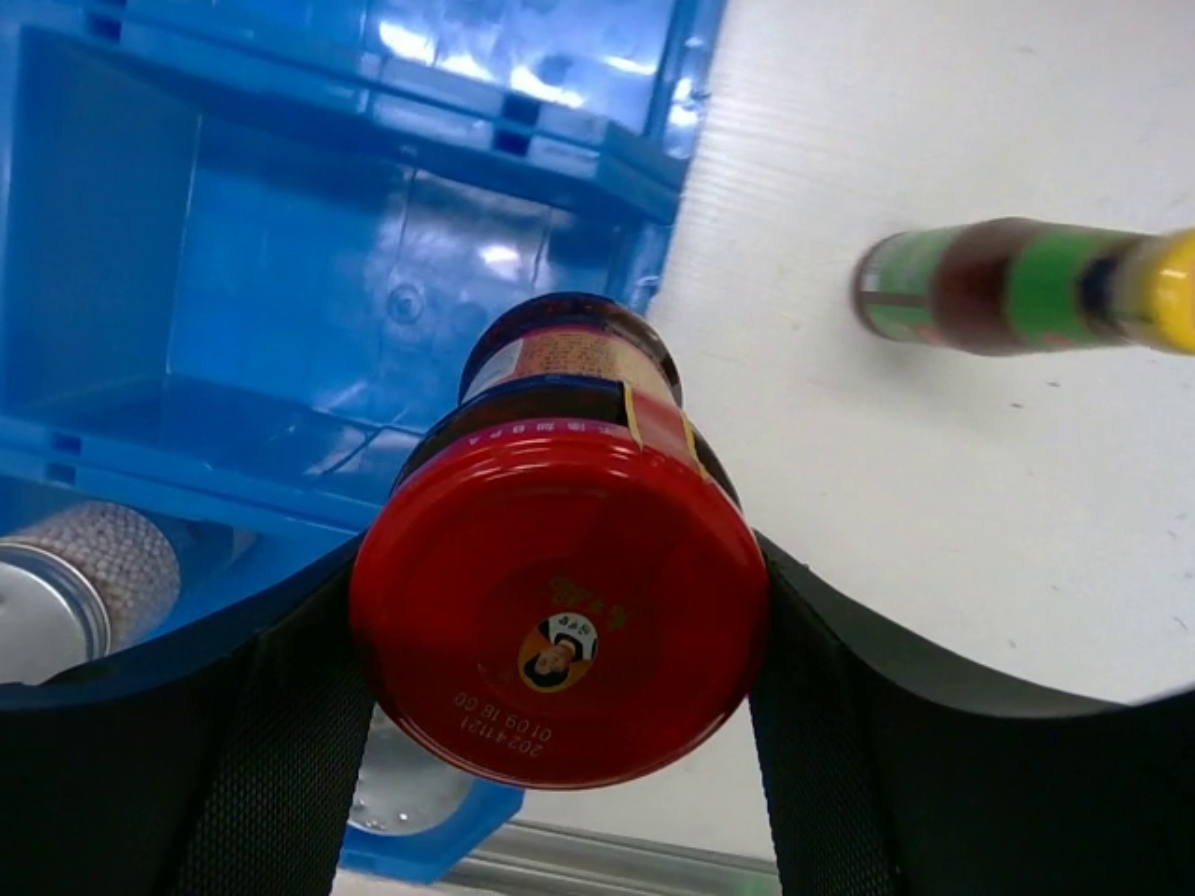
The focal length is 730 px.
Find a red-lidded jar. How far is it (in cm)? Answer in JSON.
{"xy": [562, 579], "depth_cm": 11.0}
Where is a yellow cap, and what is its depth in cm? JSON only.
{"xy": [1154, 297], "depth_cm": 18.6}
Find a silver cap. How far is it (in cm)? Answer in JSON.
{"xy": [56, 630], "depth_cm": 23.3}
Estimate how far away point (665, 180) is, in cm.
28.3
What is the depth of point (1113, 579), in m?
0.408
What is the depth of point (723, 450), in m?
0.384
